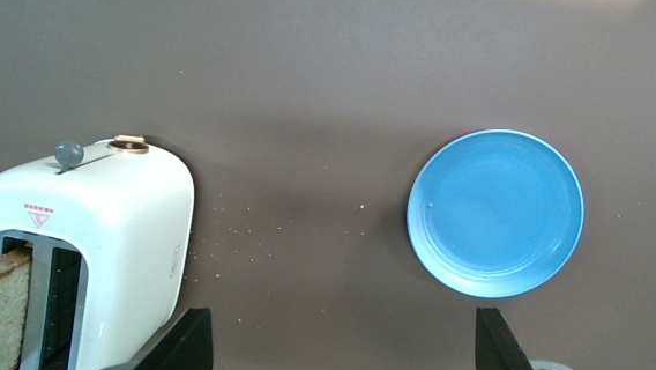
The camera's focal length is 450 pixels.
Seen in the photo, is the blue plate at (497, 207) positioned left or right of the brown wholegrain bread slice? right
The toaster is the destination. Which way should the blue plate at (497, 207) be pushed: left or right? left
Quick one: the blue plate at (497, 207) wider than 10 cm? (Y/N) Y
